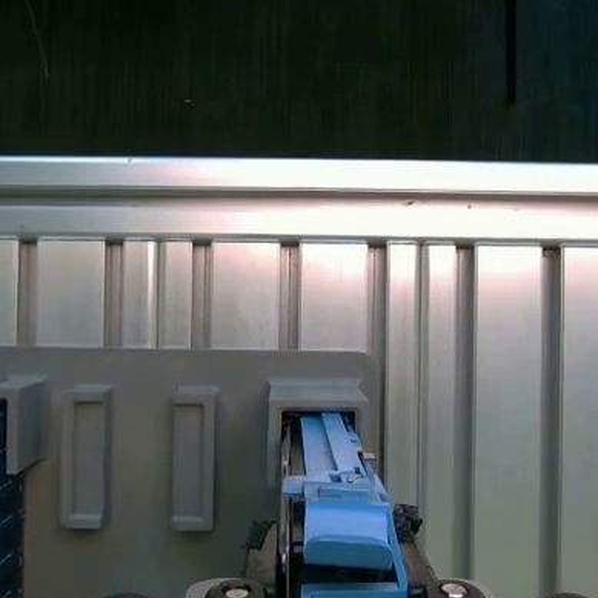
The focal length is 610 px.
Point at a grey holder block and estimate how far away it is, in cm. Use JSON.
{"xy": [194, 401], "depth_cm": 25.8}
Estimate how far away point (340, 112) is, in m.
1.091
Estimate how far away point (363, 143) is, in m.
1.091
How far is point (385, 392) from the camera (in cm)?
27.5
